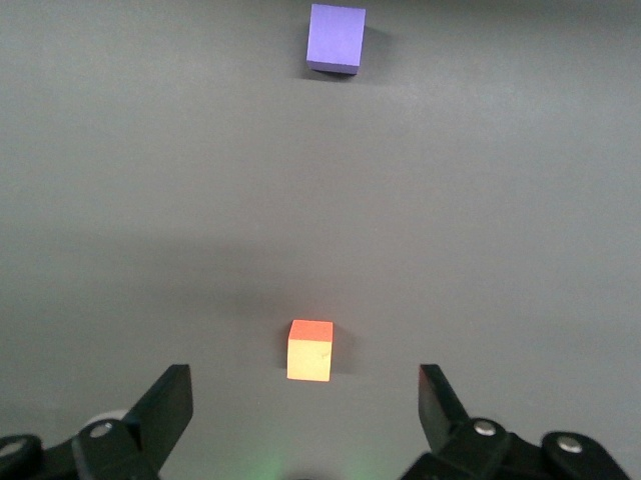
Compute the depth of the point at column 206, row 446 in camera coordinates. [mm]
Roughly 653 mm.
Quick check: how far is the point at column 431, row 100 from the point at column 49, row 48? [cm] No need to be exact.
Roughly 51 cm in a straight line.
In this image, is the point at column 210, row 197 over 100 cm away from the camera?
No
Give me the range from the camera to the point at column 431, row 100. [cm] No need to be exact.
I'd say 51 cm.
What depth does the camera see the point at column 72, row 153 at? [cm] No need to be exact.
Depth: 54 cm.
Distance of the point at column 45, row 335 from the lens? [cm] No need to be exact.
61 cm or so.
